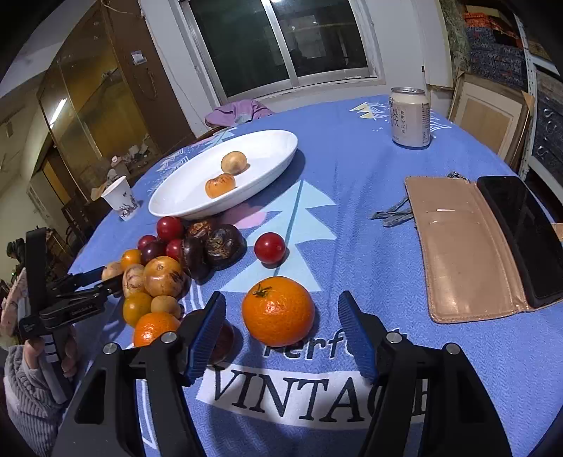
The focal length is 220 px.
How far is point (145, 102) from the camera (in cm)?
90.1
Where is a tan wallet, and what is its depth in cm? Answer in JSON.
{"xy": [458, 210], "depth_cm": 15.6}
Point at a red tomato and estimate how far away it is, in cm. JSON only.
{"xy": [268, 246], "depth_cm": 17.8}
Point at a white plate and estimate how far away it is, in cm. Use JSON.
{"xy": [268, 151], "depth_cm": 35.5}
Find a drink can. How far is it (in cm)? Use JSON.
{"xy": [409, 105], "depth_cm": 21.8}
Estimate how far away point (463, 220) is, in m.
0.147
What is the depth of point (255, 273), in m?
0.188
